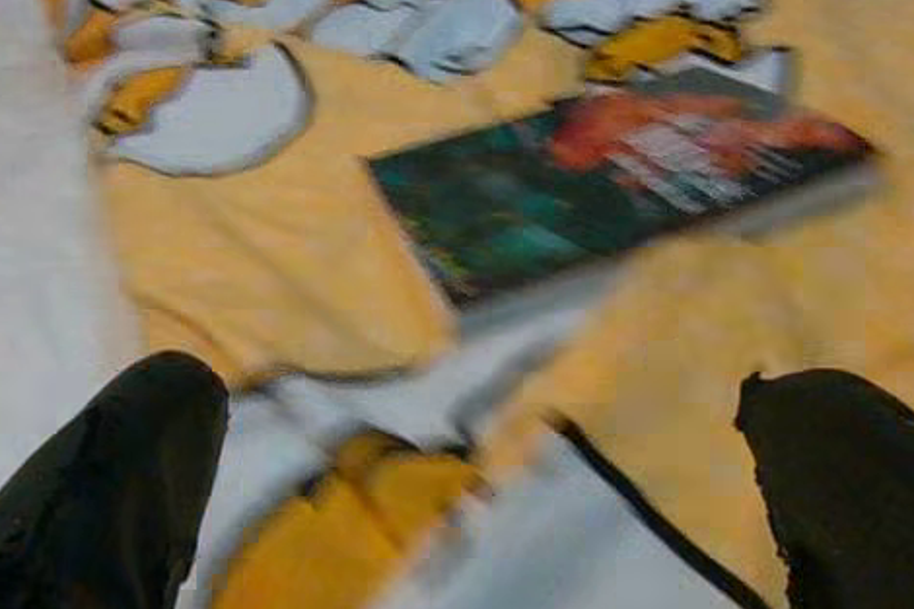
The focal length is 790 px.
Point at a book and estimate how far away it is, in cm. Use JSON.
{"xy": [518, 213], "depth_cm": 33.6}
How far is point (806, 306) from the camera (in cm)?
27.9
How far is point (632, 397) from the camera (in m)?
0.240
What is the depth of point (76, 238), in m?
0.452
